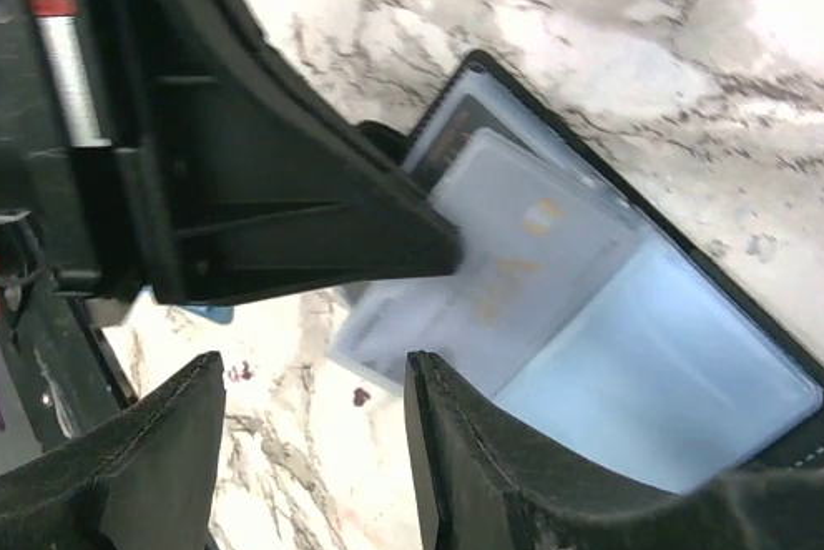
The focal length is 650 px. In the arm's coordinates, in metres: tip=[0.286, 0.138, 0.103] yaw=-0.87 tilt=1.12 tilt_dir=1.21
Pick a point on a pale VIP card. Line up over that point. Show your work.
Pale VIP card: at (545, 240)
Spot straight below the gripper: (513, 346)
Gap right in the picture ≈ 0.018 m
Gap up in the picture ≈ 0.032 m
Picture right, in the arm's axes = (cos(yaw), sin(yaw)) = (cos(-0.87), sin(-0.87)) = (0.645, -0.764)
Picture up, in the arm's axes = (-sin(yaw), cos(yaw)) = (0.764, 0.645)
Move = gap right × picture right + gap up × picture up = 0.018 × (0.645, -0.764) + 0.032 × (0.764, 0.645) = (0.036, 0.007) m
Target = tip + move = (0.286, 0.138) + (0.036, 0.007) = (0.322, 0.145) m
Distance to move = √(0.036² + 0.007²) = 0.037 m
Lined up already (within 0.02 m)? 0.037 ≥ 0.02, so no
